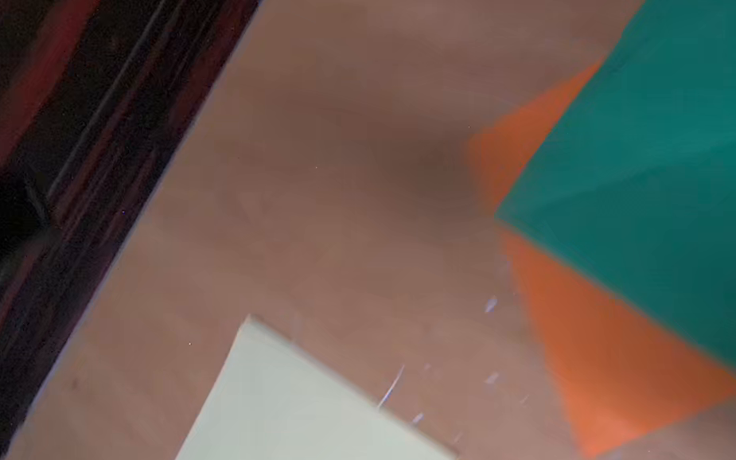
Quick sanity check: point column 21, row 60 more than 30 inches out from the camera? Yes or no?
No.
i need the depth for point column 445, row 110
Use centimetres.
36.2 centimetres.
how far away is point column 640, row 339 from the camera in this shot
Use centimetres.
23.0 centimetres.
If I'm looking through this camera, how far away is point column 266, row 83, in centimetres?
49.7 centimetres.
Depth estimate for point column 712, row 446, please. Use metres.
0.195 metres.
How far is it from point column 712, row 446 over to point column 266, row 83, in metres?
0.425 metres.
